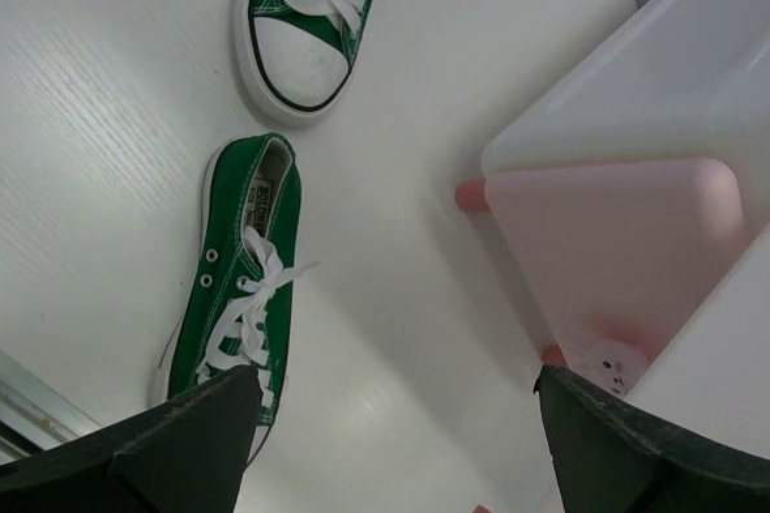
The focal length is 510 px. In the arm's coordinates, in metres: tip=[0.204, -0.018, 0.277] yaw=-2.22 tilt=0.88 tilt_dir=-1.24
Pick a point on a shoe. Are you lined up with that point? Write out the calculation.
Shoe: at (298, 46)
Spot straight below the gripper: (226, 294)
Gap right in the image ≈ 0.065 m
Gap up in the image ≈ 0.161 m
Image right, in the arm's axes = (cos(yaw), sin(yaw)) = (cos(-2.22), sin(-2.22)) = (-0.605, -0.797)
Image up, in the arm's axes = (-sin(yaw), cos(yaw)) = (0.797, -0.605)
Move = gap right × image right + gap up × image up = 0.065 × (-0.605, -0.797) + 0.161 × (0.797, -0.605) = (0.089, -0.149) m
Goal = tip + move = (0.204, -0.018) + (0.089, -0.149) = (0.293, -0.167) m
Length of the move = √(0.089² + (-0.149)²) = 0.174 m
Lined up (within 0.02 m)? 0.174 ≥ 0.02, so no
